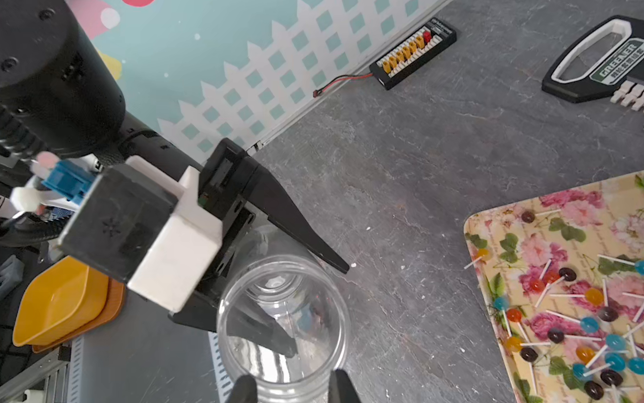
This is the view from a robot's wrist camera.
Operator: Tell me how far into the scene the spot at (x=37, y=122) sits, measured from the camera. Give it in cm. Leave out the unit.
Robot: 14.0
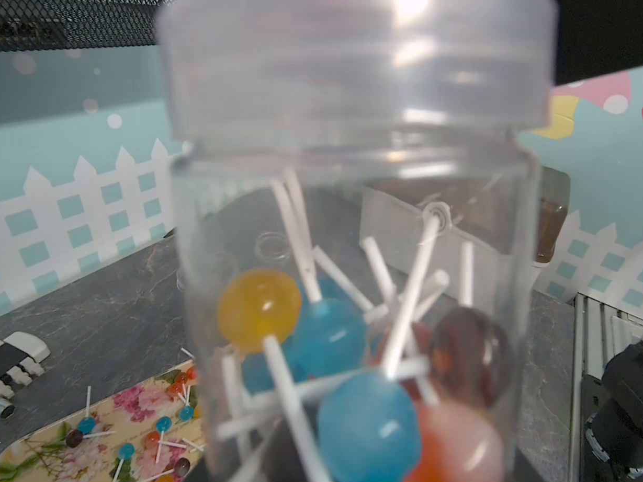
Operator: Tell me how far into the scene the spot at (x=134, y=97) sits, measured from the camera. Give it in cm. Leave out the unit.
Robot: 60.5
